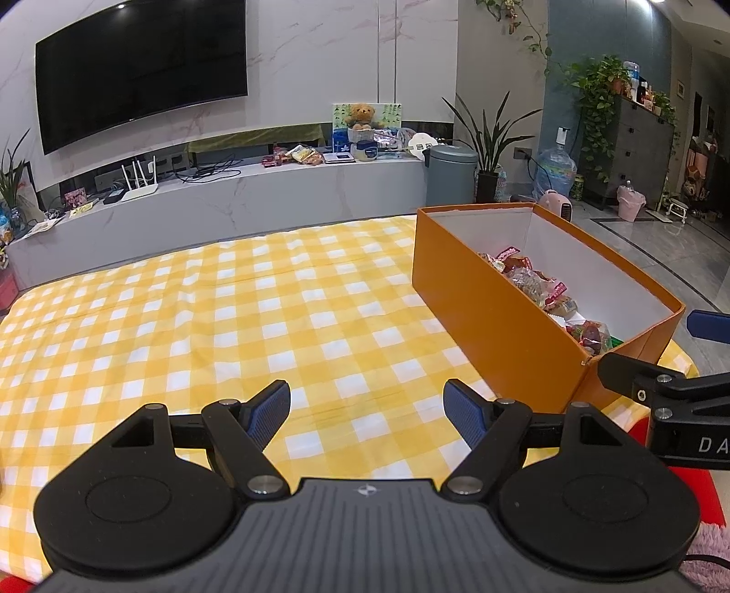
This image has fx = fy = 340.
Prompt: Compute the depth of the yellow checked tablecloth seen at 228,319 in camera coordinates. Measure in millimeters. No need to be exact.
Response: 425 mm.

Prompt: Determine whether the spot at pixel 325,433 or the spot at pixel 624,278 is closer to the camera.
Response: The spot at pixel 325,433.

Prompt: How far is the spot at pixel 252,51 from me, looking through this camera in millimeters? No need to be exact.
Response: 1280 mm.

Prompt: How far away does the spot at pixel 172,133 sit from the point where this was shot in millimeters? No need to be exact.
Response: 1396 mm.

